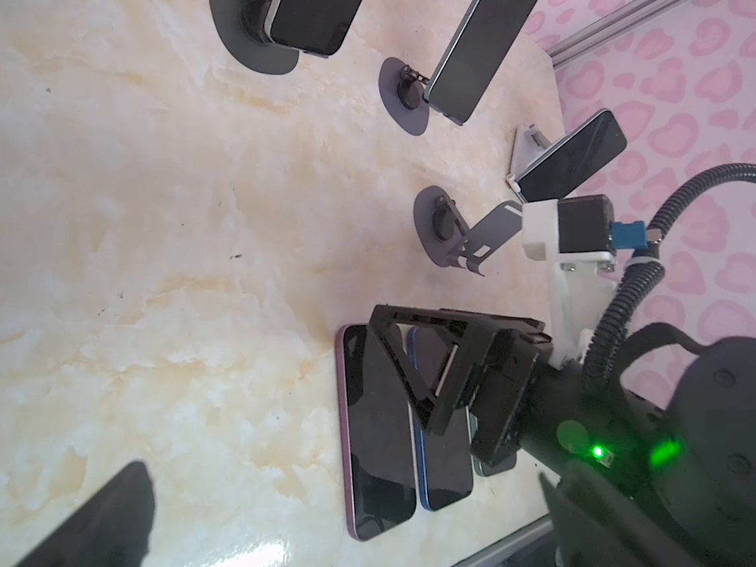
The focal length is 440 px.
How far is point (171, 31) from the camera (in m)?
0.32
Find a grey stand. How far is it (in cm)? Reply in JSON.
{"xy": [432, 205], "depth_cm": 48.5}
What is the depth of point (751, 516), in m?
0.14
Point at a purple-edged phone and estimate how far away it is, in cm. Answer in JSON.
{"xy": [379, 478], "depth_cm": 34.8}
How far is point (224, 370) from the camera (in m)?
0.29
